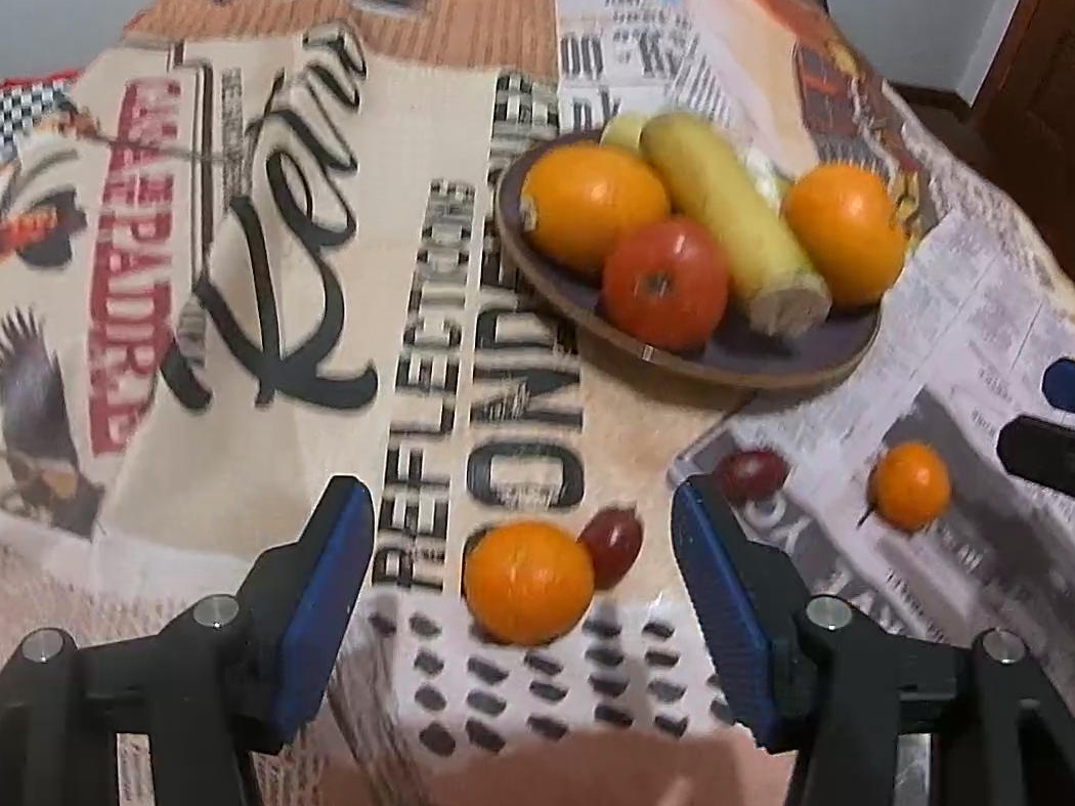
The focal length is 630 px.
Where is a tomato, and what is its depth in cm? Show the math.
Location: (664, 283)
Opposite edges: (631, 338), (702, 229)
Size in the image = √((702 - 631)² + (338 - 229)²) = 130 px
Real size ≈ 4.7 cm
Depth = focal length × real size / size in the image = 630 × 4.7 / 130 = 22.8 cm
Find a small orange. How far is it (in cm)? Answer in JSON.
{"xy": [530, 583], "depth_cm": 16.5}
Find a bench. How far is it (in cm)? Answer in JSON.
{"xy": [45, 244], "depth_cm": 22.5}
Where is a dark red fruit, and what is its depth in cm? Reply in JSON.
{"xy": [616, 535], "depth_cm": 19.0}
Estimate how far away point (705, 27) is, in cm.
45.8
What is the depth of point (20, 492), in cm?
17.6
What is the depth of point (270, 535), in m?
0.187
